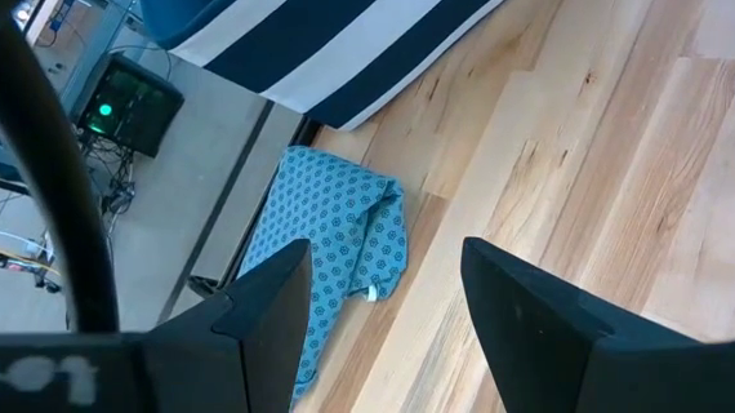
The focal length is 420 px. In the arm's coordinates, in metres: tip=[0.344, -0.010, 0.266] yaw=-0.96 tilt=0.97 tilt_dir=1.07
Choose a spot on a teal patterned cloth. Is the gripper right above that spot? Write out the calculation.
Teal patterned cloth: pixel (337, 245)
Where the gripper would land: (391, 257)
Offset right in the picture ≈ -0.176 m
Offset up in the picture ≈ 0.105 m
Picture right, in the arm's axes = (cos(yaw), sin(yaw)) = (cos(-0.96), sin(-0.96)) = (0.574, -0.819)
Picture up, in the arm's axes = (-sin(yaw), cos(yaw)) = (0.819, 0.574)
Move = offset right × picture right + offset up × picture up = -0.176 × (0.574, -0.819) + 0.105 × (0.819, 0.574) = (-0.015, 0.204) m
Goal = tip + move = (0.344, -0.010) + (-0.015, 0.204) = (0.329, 0.194) m
Distance to move = √((-0.015)² + 0.204²) = 0.205 m
Lined up (within 0.02 m)? 0.205 ≥ 0.02, so no
